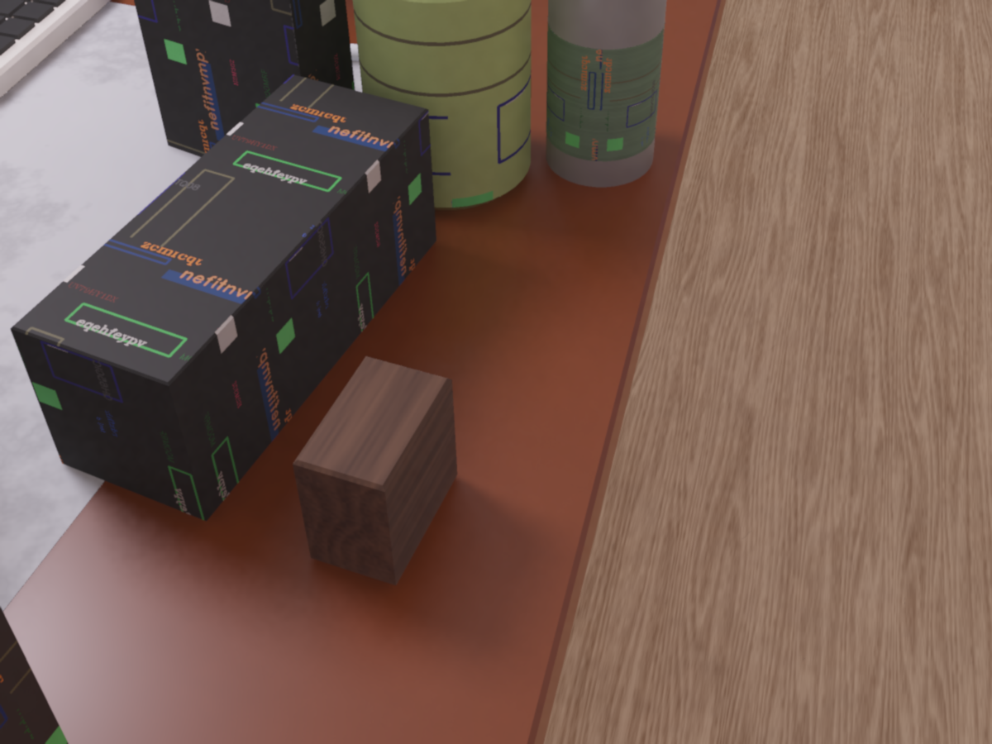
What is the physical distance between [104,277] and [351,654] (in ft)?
0.530

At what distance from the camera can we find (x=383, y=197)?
517mm

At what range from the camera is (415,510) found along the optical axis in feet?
1.441

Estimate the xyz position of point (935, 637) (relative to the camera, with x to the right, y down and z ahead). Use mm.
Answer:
(478, 289, 1368)

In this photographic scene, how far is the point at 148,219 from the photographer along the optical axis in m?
0.477

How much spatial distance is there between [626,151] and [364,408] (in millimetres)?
230

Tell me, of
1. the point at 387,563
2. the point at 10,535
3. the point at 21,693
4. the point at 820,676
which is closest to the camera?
the point at 21,693

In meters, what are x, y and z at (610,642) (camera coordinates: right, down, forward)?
(0.125, 0.295, 1.370)

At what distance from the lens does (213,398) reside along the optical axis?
44.2 cm

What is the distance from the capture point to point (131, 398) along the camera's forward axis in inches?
16.89

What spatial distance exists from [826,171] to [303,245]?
5.436 ft

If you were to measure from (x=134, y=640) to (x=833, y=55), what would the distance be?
2.061 metres

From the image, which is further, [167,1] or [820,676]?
[820,676]

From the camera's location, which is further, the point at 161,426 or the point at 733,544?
the point at 733,544

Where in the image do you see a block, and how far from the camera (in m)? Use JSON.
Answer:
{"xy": [378, 469], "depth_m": 0.410}

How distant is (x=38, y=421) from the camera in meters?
0.502

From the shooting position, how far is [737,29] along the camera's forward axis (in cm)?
231.5

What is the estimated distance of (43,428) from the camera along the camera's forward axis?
1.636 ft
